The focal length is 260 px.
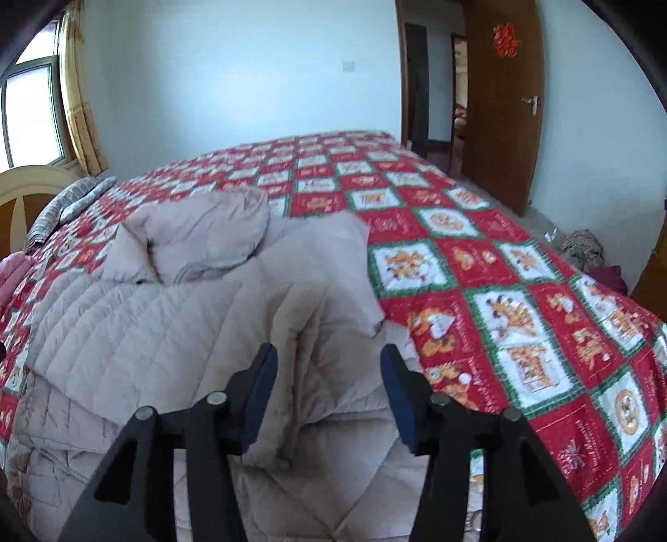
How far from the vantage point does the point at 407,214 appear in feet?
1.217

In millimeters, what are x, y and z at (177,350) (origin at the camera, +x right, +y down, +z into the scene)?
(-119, 53, 174)

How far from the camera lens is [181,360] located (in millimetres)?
167

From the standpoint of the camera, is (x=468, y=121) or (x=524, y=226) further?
(x=468, y=121)

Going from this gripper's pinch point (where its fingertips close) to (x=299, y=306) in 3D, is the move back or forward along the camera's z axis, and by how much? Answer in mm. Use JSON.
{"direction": "forward", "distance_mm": 44}

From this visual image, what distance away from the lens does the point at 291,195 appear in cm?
46.1

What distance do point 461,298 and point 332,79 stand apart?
2.040 meters

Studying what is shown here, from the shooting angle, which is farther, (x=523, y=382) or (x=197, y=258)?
(x=197, y=258)

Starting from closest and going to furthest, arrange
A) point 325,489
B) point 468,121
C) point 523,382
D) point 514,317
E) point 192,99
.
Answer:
1. point 325,489
2. point 523,382
3. point 514,317
4. point 192,99
5. point 468,121

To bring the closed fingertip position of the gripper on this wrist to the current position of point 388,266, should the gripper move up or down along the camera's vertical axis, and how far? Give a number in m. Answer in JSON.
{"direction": "up", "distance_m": 0.056}

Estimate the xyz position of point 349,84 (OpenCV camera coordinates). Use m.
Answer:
(0.178, -1.559, 1.542)

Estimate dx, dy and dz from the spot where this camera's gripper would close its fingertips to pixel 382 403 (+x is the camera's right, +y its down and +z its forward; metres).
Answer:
(0.034, 0.038, 0.015)

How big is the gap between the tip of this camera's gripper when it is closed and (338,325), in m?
0.045

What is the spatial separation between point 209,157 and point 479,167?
2.311m

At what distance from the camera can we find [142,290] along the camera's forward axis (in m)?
0.247

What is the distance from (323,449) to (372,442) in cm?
2.9

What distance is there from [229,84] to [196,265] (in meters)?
1.985

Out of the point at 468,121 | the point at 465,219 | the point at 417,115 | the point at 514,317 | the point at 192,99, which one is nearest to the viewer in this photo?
the point at 514,317

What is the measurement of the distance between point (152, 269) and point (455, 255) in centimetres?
38.8

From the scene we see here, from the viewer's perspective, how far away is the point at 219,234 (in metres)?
0.292

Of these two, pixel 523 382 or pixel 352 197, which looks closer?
pixel 523 382

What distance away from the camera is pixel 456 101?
112.06 inches

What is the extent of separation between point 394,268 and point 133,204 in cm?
80.9

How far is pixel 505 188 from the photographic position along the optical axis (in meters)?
1.651

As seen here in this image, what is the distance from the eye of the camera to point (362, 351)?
0.158 meters

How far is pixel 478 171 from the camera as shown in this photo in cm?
198.4

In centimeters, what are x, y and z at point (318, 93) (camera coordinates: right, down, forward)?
(-5.9, -147.7, 157.4)
